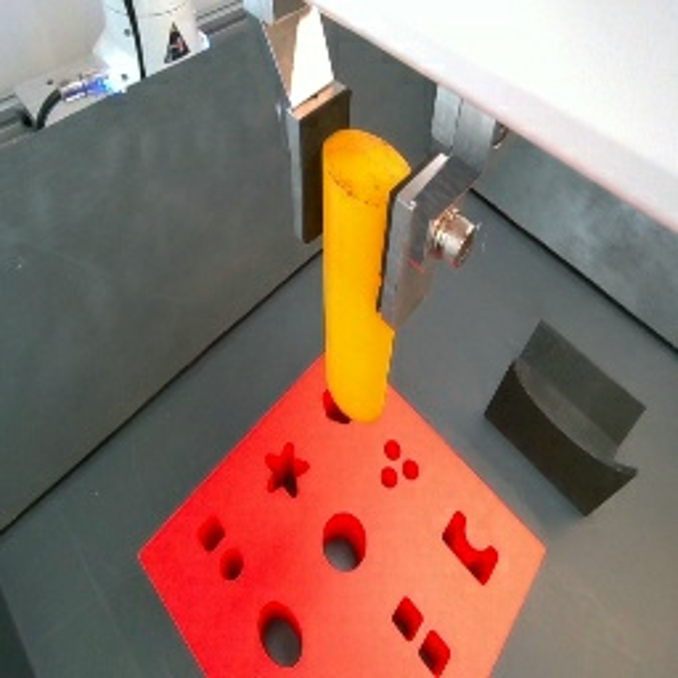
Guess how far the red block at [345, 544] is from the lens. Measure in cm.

36.9

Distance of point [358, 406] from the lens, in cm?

20.5

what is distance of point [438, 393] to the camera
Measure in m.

0.454

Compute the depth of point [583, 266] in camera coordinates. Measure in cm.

54.4

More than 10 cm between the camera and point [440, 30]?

no

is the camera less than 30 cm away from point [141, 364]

no

